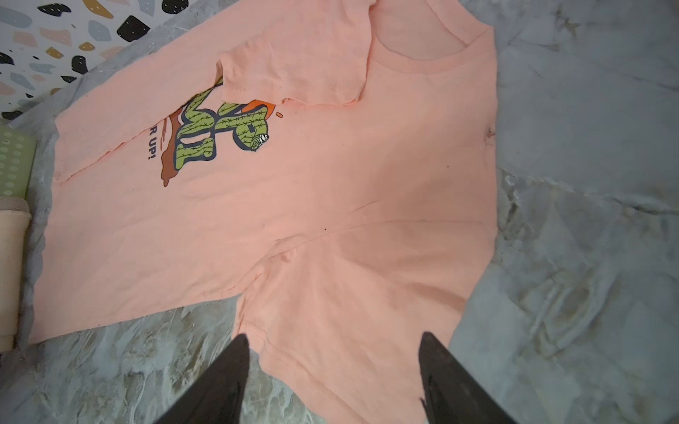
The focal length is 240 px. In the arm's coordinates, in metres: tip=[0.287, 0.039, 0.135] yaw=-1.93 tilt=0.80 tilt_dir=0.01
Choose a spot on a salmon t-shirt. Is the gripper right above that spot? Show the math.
Salmon t-shirt: at (317, 204)
Where the gripper would land: (380, 309)
Error right in the picture ≈ -0.058 m
Error up in the picture ≈ 0.092 m
Picture right, in the arm's axes = (cos(yaw), sin(yaw)) = (cos(-1.93), sin(-1.93)) = (-0.352, -0.936)
Picture up, in the arm's axes = (-sin(yaw), cos(yaw)) = (0.936, -0.352)
Move = error right × picture right + error up × picture up = -0.058 × (-0.352, -0.936) + 0.092 × (0.936, -0.352) = (0.107, 0.022) m
Goal = tip + move = (0.287, 0.039) + (0.107, 0.022) = (0.394, 0.061) m
Length of the move = √(0.107² + 0.022²) = 0.109 m
Lined up (within 0.02 m)? 0.109 ≥ 0.02, so no
